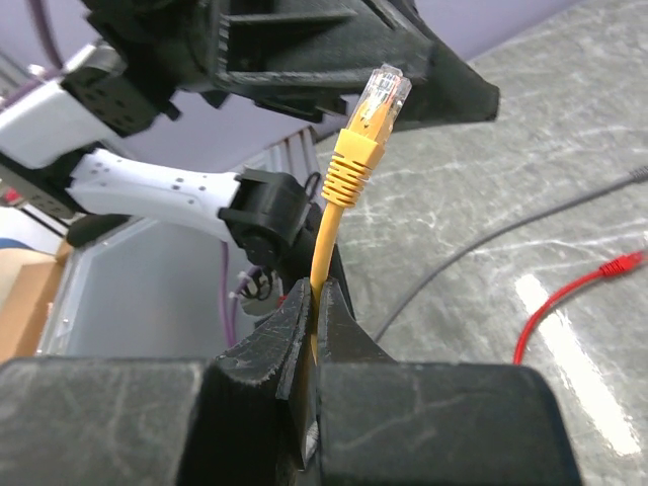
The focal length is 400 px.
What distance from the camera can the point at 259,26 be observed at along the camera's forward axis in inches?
6.00

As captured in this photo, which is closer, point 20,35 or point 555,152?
point 555,152

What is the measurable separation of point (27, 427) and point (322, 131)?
702 mm

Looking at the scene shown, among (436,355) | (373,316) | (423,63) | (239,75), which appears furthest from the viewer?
(373,316)

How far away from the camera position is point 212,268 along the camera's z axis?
0.61 meters

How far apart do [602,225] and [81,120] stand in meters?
0.47

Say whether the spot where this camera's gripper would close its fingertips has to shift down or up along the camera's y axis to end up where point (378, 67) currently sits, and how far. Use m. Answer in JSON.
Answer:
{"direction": "up", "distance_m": 0.077}

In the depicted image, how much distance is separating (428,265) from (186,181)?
0.905 feet

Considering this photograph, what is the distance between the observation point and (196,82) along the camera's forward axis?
0.25m

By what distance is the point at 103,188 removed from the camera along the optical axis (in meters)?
0.43

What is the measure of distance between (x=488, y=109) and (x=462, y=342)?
257 millimetres

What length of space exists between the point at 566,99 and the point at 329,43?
0.45m

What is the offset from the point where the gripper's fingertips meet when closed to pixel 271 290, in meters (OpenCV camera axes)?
(-0.071, 0.045, 0.363)

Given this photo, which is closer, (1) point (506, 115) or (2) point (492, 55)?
(1) point (506, 115)

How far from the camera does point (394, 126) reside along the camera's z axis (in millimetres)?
207

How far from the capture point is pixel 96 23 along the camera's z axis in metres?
0.23

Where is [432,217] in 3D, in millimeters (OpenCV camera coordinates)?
(120, -28, 473)

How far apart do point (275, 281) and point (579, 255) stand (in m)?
0.34

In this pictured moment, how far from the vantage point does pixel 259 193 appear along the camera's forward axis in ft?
1.34

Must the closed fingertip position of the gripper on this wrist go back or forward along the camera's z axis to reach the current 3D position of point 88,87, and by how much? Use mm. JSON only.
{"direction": "forward", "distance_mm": 121}

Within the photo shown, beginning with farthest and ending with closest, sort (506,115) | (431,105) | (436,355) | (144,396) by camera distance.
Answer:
1. (506,115)
2. (436,355)
3. (431,105)
4. (144,396)

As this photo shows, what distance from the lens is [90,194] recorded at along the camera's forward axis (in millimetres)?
438

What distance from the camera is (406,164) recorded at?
54.2 centimetres

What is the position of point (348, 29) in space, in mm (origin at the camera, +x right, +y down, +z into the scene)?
(6, -74, 139)

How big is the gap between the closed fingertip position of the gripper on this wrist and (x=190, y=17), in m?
0.17

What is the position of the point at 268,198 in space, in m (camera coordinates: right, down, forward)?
(-0.063, -0.042, 0.402)

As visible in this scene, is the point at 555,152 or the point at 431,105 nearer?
the point at 431,105
